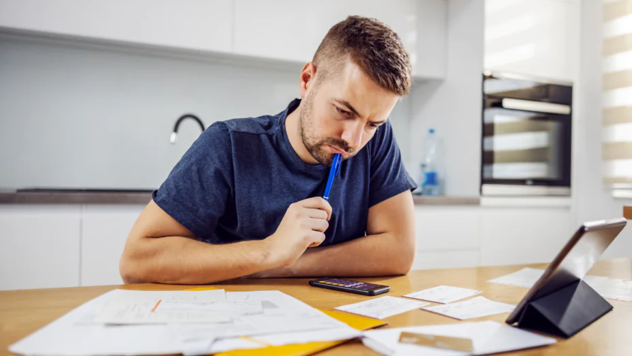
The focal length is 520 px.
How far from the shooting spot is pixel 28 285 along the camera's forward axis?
1.89 metres

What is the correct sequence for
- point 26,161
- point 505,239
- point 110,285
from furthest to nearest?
point 505,239 → point 26,161 → point 110,285

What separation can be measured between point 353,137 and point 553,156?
2209 mm

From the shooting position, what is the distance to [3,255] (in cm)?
186

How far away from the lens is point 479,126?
9.11 ft

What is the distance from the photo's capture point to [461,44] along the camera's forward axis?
2.94 meters

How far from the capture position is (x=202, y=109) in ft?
8.92

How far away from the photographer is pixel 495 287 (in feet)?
3.33

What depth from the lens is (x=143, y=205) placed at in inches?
80.9

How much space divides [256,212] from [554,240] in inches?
89.3

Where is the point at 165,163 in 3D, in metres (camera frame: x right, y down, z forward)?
(-0.76, -0.07, 2.65)

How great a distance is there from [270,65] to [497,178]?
4.45 ft

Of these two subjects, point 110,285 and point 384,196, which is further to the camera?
point 384,196

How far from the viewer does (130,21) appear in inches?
90.0

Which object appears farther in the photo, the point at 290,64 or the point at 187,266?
the point at 290,64

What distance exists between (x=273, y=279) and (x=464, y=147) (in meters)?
2.07

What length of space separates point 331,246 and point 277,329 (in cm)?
55

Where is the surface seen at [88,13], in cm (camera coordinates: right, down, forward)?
(-96, -69, 222)

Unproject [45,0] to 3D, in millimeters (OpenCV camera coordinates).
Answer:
(-1106, -726, 2149)

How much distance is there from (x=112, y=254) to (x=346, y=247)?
3.95ft

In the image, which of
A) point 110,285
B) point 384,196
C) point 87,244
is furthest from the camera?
point 87,244

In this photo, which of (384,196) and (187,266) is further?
(384,196)

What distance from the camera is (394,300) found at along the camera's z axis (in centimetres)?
87
